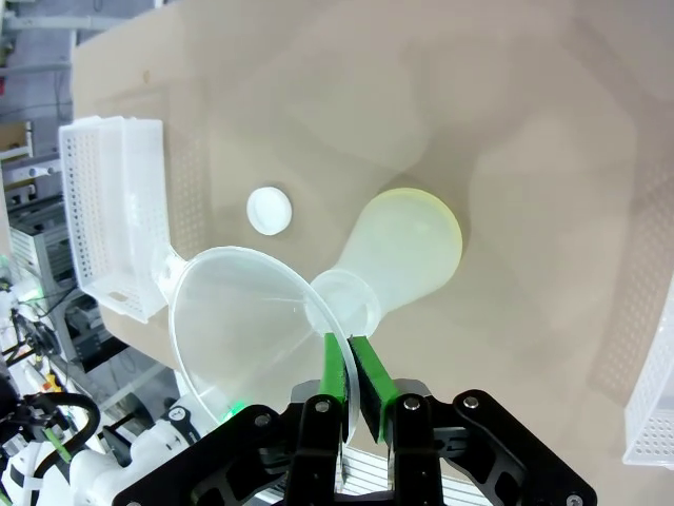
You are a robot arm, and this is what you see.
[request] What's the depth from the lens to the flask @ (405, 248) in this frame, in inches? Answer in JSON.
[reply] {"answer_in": 10.9}
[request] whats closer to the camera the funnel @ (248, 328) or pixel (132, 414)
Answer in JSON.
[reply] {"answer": "funnel @ (248, 328)"}
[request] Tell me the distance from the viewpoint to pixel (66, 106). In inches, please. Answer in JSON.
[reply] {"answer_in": 79.5}
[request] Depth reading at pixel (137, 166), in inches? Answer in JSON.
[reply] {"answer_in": 17.1}
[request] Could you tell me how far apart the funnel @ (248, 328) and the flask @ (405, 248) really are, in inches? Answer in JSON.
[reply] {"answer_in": 5.2}
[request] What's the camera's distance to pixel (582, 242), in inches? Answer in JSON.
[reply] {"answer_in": 11.6}
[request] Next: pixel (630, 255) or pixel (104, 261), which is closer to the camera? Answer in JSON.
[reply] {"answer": "pixel (630, 255)"}
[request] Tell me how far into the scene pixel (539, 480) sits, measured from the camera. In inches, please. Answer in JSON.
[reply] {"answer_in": 3.0}
